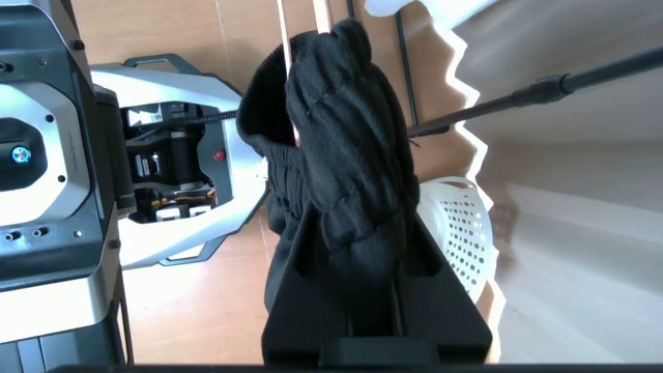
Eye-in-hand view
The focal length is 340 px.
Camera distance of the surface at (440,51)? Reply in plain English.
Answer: Depth: 120.3 cm.
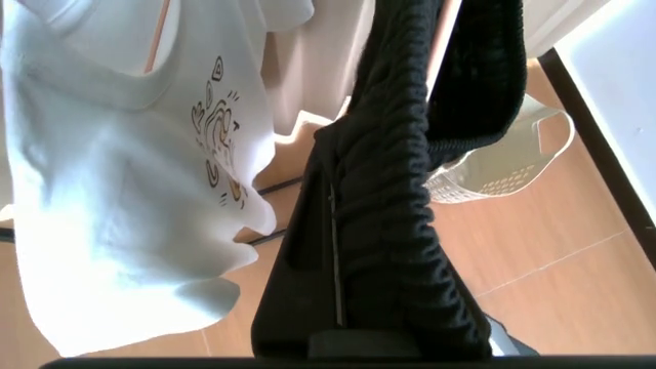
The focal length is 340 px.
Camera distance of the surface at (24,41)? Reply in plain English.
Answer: Depth: 13.4 cm.
